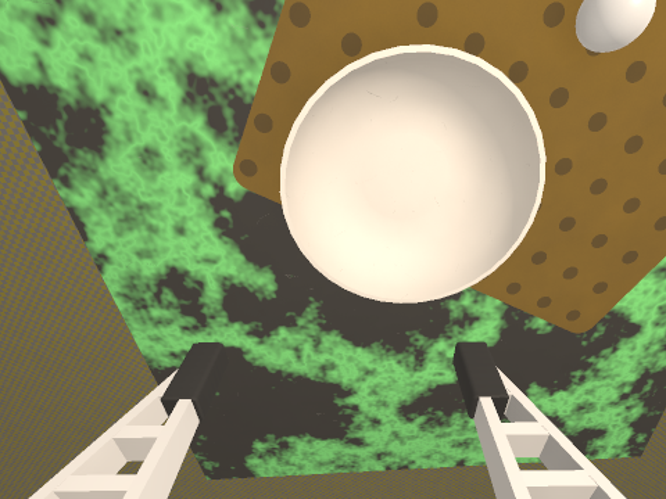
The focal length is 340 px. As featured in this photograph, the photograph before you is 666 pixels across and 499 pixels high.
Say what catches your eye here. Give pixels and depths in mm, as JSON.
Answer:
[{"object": "bowl", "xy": [412, 173], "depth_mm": 221}]

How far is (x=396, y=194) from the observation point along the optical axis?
0.750 ft

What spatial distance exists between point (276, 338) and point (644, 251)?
0.999 ft

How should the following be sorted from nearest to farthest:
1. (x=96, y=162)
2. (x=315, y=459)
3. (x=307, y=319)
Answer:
(x=96, y=162) < (x=307, y=319) < (x=315, y=459)

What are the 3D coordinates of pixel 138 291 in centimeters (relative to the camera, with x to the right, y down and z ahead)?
(-15.4, 3.4, 29.0)

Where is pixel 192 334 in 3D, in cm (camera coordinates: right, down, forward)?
(-12.0, 7.4, 30.8)

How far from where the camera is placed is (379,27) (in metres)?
0.189

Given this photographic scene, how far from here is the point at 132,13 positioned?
19.9cm

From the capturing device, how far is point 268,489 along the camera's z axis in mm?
1709

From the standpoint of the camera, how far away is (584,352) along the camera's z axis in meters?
0.285

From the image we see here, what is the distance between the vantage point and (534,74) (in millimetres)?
190

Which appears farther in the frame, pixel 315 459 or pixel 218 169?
pixel 315 459

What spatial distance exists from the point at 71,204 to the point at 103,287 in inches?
43.22

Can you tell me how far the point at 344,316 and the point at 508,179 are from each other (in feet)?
0.542

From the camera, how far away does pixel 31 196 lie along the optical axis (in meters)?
1.055

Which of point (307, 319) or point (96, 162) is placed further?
point (307, 319)

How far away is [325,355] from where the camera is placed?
12.16 inches

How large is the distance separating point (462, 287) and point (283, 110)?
0.161 metres
